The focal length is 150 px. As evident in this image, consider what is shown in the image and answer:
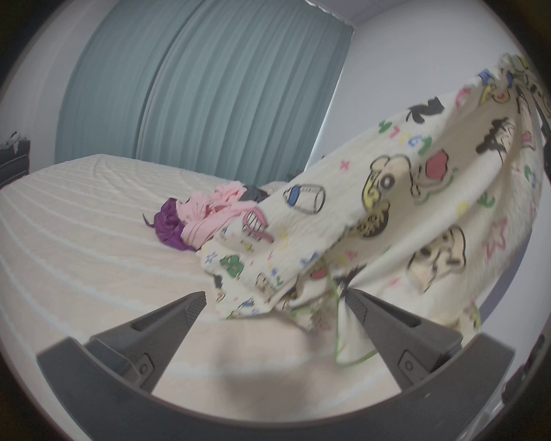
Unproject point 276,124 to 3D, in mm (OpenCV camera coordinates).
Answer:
(23, -974, 1365)

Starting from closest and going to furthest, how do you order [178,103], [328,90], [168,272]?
[168,272], [178,103], [328,90]

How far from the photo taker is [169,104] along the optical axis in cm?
97.6

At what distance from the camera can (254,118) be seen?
1271mm

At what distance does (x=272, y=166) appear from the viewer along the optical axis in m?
1.579

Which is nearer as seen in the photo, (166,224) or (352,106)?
(166,224)

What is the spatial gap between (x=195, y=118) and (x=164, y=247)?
1407 mm

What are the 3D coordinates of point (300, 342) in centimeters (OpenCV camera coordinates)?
(3.9, 18.9, 18.8)

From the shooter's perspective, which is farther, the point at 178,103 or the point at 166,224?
the point at 178,103

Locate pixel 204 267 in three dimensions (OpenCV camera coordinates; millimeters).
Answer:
(-135, 91, 263)

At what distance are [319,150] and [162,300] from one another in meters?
1.626

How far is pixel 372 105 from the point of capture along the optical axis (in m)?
0.811

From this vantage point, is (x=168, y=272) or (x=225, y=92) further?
(x=225, y=92)

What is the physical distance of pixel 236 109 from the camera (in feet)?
3.897

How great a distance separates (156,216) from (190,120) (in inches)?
51.23

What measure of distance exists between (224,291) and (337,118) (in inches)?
64.22

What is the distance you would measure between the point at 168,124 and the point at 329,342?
1.774 metres

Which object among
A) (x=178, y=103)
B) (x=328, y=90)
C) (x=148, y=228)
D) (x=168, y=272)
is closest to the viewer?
(x=168, y=272)

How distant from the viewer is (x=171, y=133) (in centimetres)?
110.9

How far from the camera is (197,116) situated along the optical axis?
3.662 feet

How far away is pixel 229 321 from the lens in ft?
0.624

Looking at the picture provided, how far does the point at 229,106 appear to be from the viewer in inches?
45.41

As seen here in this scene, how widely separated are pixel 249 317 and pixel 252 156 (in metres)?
1.472
